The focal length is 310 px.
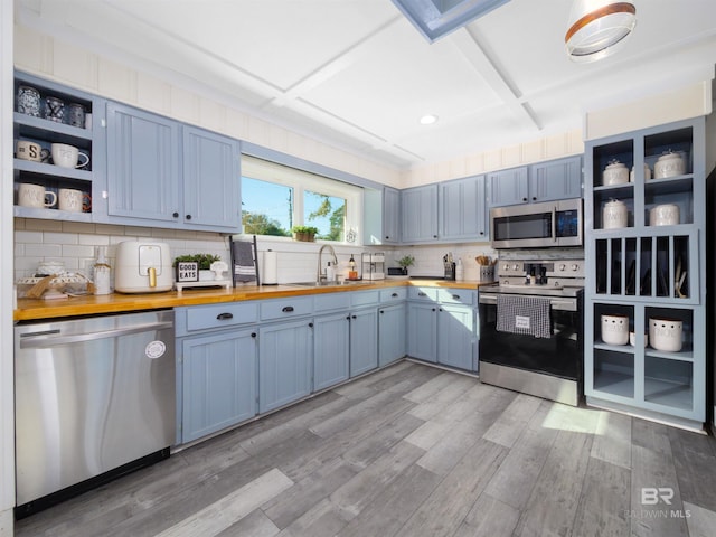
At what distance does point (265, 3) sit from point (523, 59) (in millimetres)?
1651

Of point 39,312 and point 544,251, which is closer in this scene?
point 39,312

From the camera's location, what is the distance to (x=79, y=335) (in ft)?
4.78

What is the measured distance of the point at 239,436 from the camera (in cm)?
201

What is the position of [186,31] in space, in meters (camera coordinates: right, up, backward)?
(-1.02, 1.40, -1.83)

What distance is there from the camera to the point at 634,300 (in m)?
2.29

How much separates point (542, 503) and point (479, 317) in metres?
1.72

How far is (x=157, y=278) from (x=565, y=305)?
3.03 m

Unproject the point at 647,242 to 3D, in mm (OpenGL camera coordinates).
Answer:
(2307, 210, -2475)

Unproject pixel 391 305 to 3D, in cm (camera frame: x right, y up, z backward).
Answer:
(36, -40, -335)

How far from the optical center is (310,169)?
320 centimetres

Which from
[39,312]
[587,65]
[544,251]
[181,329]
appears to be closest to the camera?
[39,312]

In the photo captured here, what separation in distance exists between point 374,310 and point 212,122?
85.3 inches

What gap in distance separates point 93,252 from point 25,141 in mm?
686

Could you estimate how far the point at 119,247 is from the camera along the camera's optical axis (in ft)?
6.43

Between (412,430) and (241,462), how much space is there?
1084 mm

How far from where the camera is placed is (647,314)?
8.09 feet

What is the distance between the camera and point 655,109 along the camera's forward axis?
221 cm

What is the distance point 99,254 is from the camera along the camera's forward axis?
79.4 inches

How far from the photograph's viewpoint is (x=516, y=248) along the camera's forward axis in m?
3.30

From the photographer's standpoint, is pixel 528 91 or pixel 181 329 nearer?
pixel 181 329

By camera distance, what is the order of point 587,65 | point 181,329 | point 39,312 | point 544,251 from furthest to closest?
point 544,251 > point 587,65 > point 181,329 > point 39,312
